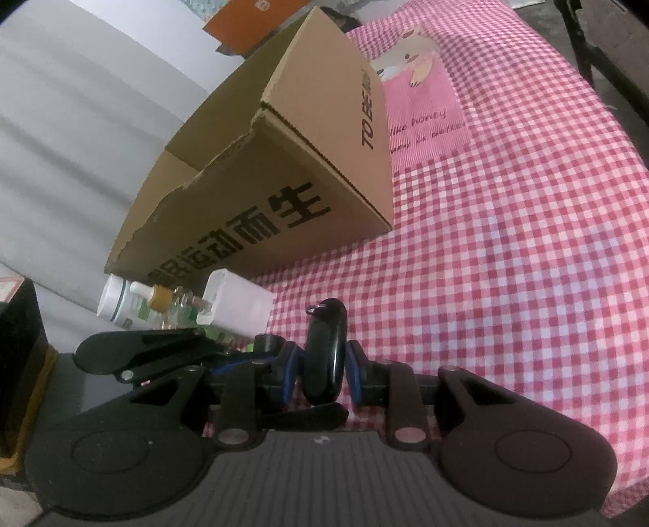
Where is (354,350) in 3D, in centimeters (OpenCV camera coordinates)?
(1.2, 2.9, 11.4)

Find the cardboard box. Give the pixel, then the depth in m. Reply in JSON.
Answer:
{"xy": [284, 195], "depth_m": 0.158}

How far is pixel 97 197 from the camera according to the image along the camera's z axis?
1014mm

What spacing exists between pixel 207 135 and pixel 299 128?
30.5 cm

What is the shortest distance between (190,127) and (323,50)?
0.253 m

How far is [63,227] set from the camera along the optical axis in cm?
89.0

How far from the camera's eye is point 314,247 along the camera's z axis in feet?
0.675

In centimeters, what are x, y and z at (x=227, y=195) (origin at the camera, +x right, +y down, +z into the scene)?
(-5.3, -4.4, 15.7)

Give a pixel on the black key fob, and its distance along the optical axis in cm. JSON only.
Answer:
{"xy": [325, 353], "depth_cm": 12.9}

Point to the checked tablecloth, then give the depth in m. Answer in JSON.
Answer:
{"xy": [507, 243], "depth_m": 0.134}

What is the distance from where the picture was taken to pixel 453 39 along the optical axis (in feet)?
0.698

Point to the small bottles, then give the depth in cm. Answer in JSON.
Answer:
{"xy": [158, 300], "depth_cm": 20.8}

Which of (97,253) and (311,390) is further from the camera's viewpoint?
(97,253)

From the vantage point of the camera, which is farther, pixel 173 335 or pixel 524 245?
pixel 173 335

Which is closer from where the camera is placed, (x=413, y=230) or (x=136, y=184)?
(x=413, y=230)

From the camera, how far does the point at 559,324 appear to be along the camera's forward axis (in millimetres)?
102

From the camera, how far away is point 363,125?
19.2cm

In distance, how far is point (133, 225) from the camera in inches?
13.20

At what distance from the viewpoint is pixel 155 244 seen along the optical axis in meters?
0.219

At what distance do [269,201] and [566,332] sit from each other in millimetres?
162

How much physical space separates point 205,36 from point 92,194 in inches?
43.16
